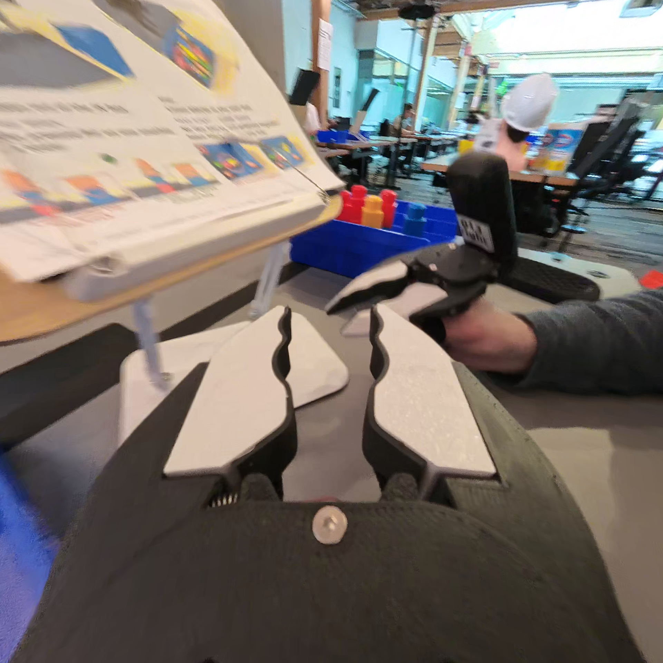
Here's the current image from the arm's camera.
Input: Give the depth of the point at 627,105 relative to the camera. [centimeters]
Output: 180.4 centimeters
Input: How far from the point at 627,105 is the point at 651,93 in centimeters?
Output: 455.7 centimeters
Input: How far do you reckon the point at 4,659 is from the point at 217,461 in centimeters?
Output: 22.7 centimeters
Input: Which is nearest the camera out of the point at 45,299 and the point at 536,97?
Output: the point at 45,299
